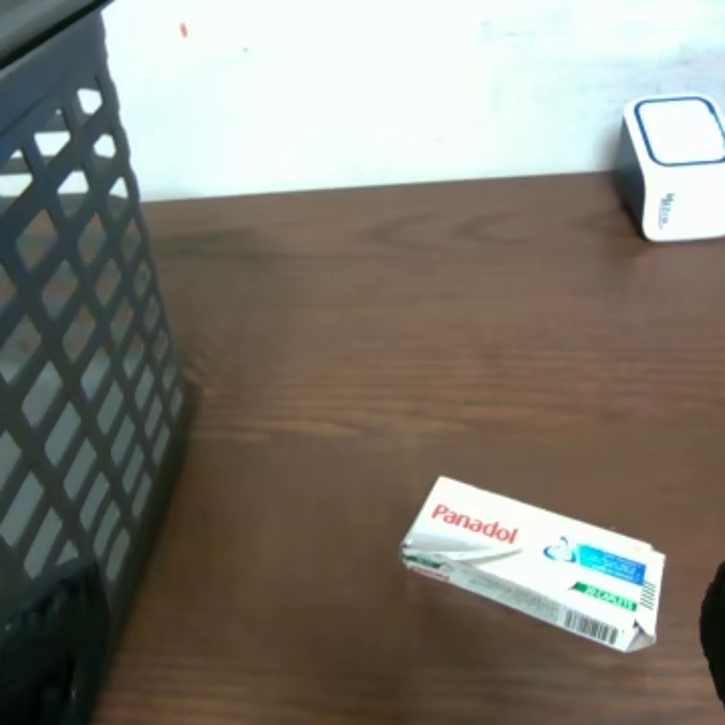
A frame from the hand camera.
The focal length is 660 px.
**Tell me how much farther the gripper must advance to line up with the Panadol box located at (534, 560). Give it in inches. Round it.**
Roughly 7 in

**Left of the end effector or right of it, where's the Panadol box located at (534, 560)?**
Right

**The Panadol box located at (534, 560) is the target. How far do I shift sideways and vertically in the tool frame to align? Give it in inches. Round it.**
Right by 3 in; down by 7 in

